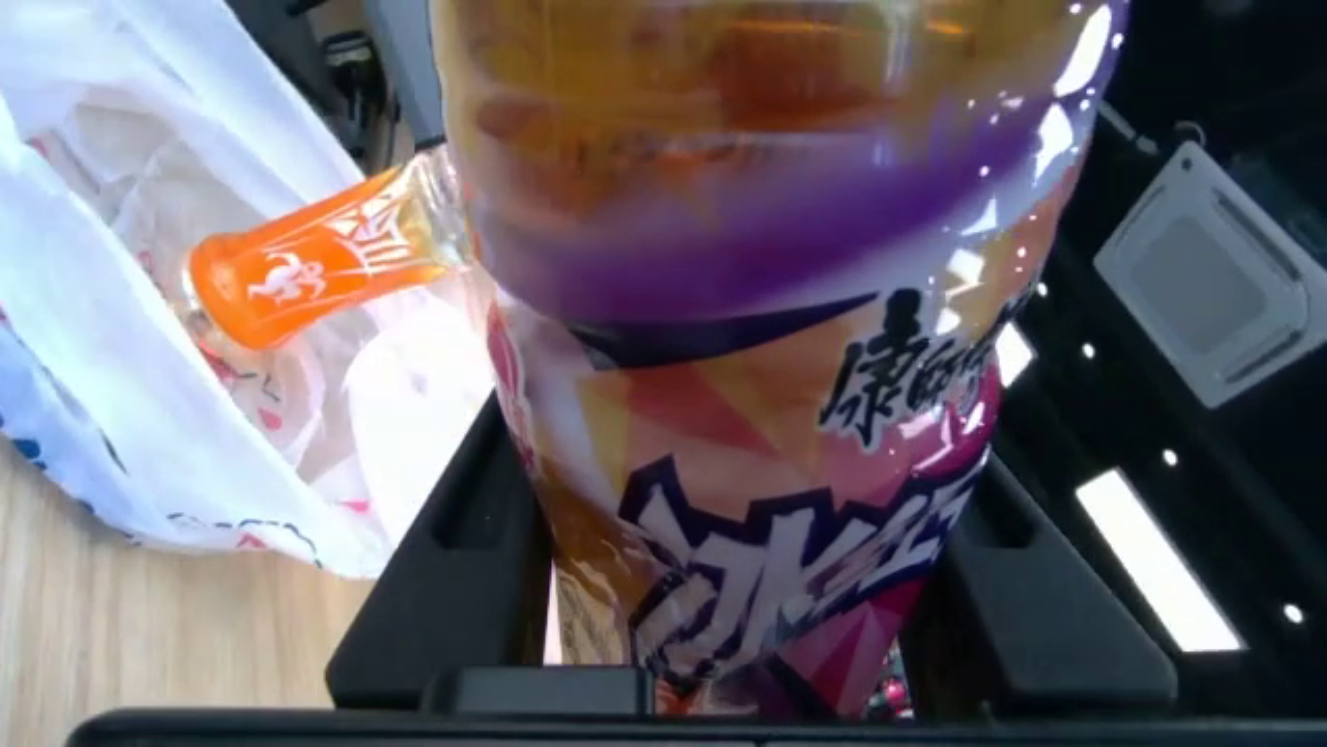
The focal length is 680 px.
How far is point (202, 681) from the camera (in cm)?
28.6
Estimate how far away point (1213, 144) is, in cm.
283.0
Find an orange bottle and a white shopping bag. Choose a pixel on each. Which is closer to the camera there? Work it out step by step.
Orange bottle: pixel (370, 241), depth ≈ 36.8 cm
White shopping bag: pixel (168, 146), depth ≈ 40.5 cm
Comparison: 36.8 < 40.5
Closer: orange bottle
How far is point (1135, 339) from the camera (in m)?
3.33
